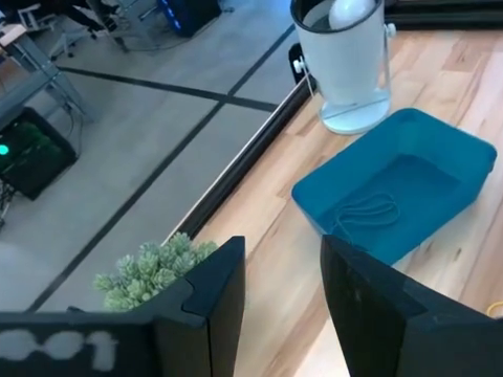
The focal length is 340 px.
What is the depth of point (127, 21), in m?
3.150
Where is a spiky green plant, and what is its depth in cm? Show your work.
Position in the image: (149, 270)
Edges: (104, 300), (189, 240)
Span in the image = √((189 − 104)² + (300 − 240)²) = 104 px
True span ≈ 9.9 cm
Distance from the camera = focal length × true span / span in the image = 340 × 9.9 / 104 = 32.4 cm
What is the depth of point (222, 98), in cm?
238.0
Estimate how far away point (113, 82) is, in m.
3.314
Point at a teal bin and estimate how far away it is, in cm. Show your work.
Position in the image: (391, 189)
Edges: (364, 135), (436, 229)
Span in the image = √((436 − 364)² + (229 − 135)²) = 118 px
True span ≈ 13.3 cm
Distance from the camera = focal length × true span / span in the image = 340 × 13.3 / 118 = 38.3 cm
